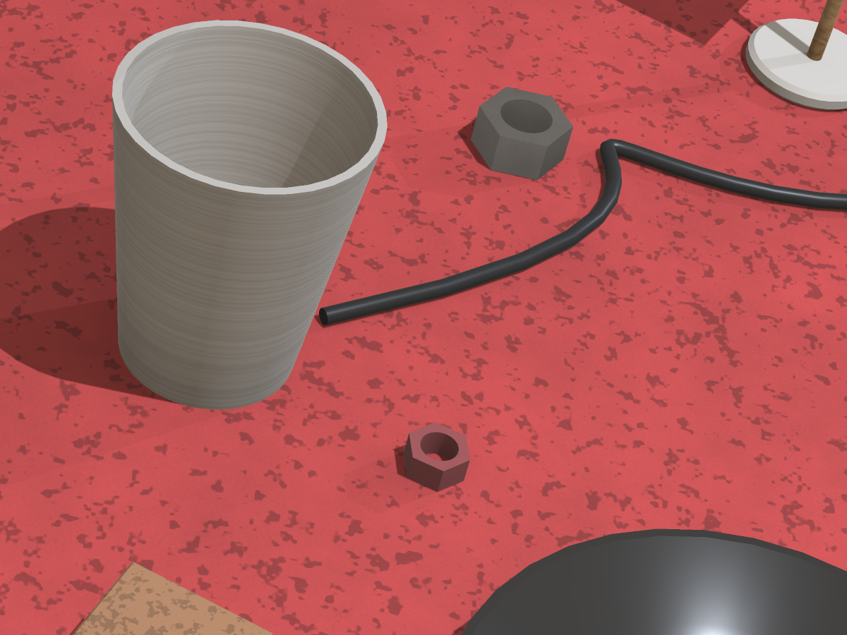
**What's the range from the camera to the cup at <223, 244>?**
approx. 71.9 centimeters

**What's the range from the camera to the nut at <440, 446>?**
approx. 78.3 centimeters

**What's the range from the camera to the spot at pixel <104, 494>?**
approx. 74.4 centimeters

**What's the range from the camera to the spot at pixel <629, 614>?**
approx. 73.4 centimeters

